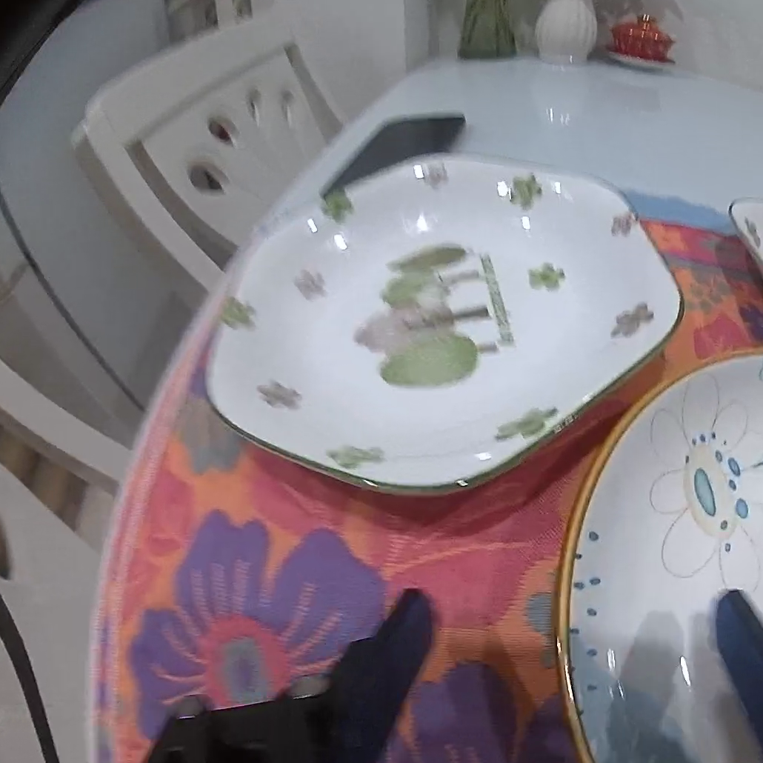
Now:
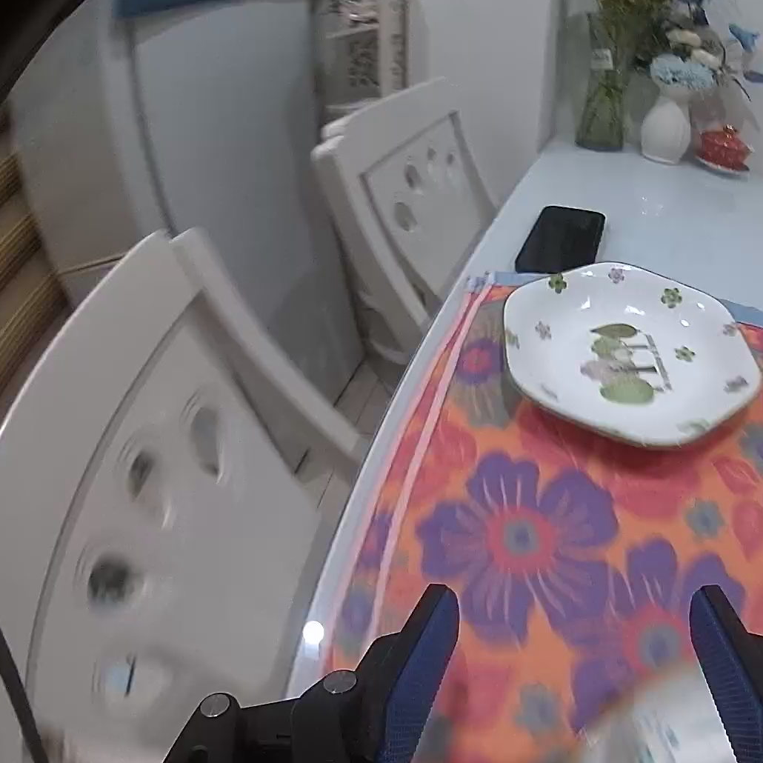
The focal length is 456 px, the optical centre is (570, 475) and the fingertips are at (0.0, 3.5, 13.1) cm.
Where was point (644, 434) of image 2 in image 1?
[426, 464]
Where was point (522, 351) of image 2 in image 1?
[257, 331]
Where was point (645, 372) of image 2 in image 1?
[468, 320]
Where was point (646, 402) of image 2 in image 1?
[460, 378]
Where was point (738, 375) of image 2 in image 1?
[640, 303]
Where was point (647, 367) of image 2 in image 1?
[473, 310]
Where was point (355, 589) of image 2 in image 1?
[98, 734]
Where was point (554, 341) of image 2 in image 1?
[330, 297]
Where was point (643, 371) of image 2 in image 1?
[464, 319]
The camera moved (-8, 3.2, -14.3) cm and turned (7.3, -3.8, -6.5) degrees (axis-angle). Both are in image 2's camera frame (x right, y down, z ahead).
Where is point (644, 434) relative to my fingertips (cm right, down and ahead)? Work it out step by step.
In image 1: (426, 464)
Lens distortion: small
Without the rotation = (426, 464) rotated by (-7.3, 3.8, 6.5) degrees = (457, 507)
Disparity in x = 457 - 644 = -187 px
Pixels from centre = 457 - 570 = -113 px
Depth = (focal length × move right - pixels from centre × move ahead) / disparity = (456 × (-8) - (-113) × (-14.3)) / (-187) = (-3648 - 1615.9) / (-187) = -5263.9 / (-187) = 28.1 cm
Right of the camera = (x - centre x) × depth / focal length = (644 - 570) × 28.1 / 456 = 4.6 cm
Down from the camera = (y - centre y) × depth / focal length = (434 - 475) × 28.1 / 456 = -2.5 cm
Offset = (right, down, depth) - fingertips = (4.6, -2.5, 28.1) - (0.0, 3.5, 13.1) = (4.6, -6.0, 15.0) cm
Between the fingers? no
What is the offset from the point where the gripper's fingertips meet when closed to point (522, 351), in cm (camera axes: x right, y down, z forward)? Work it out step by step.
In image 1: (257, 331)
Lens distortion: too large to triangulate
Depth by eye ≈ 30.7 cm
Right of the camera ≈ -3.3 cm
Down from the camera ≈ -8.6 cm
Offset = (right, down, depth) - fingertips = (-3.3, -8.6, 30.7) - (0.0, 3.5, 13.1) = (-3.3, -12.1, 17.6) cm
Between the fingers? no
